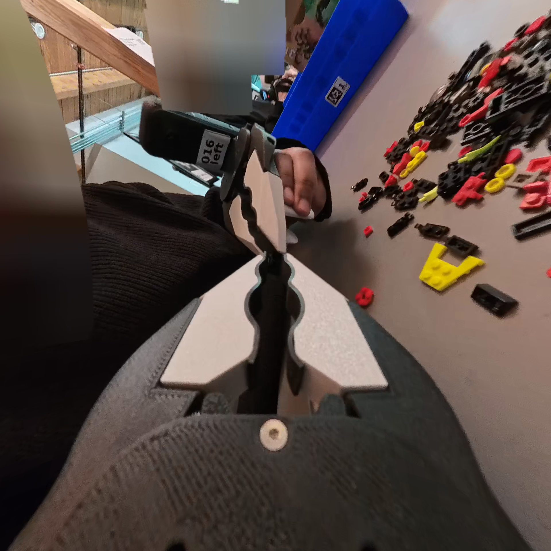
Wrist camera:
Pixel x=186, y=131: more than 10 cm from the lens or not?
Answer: yes
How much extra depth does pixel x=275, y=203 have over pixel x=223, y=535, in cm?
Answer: Roughly 12.6 cm.
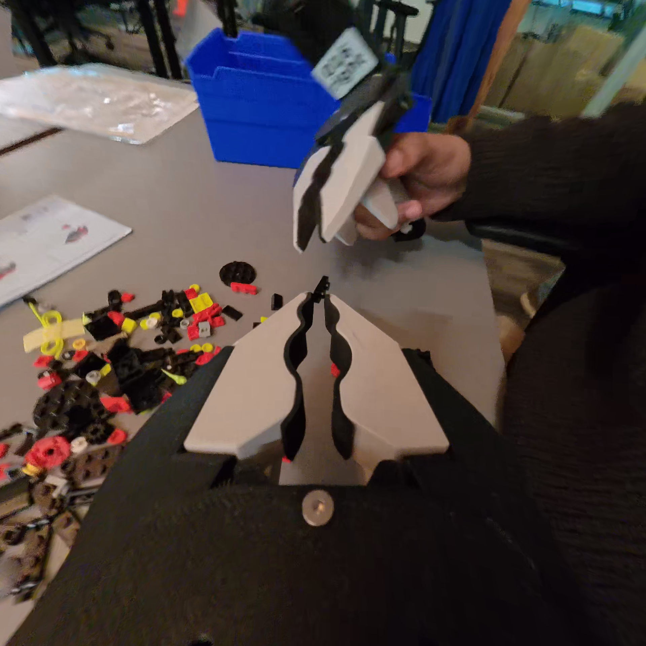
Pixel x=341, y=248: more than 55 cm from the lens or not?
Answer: no
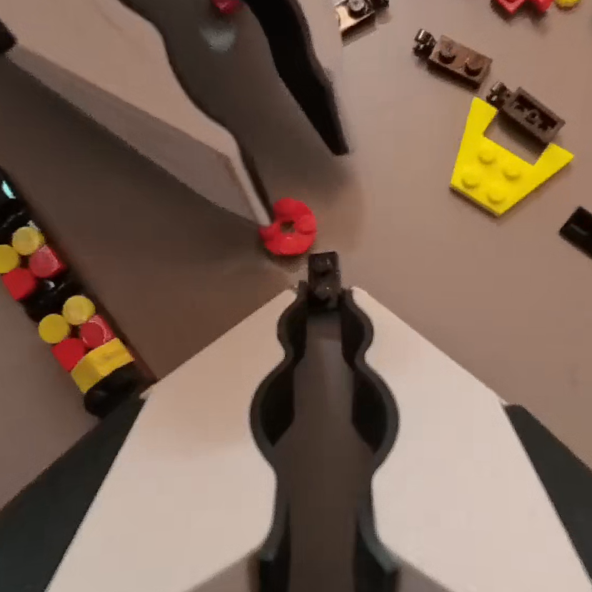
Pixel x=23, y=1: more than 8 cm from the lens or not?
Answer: yes
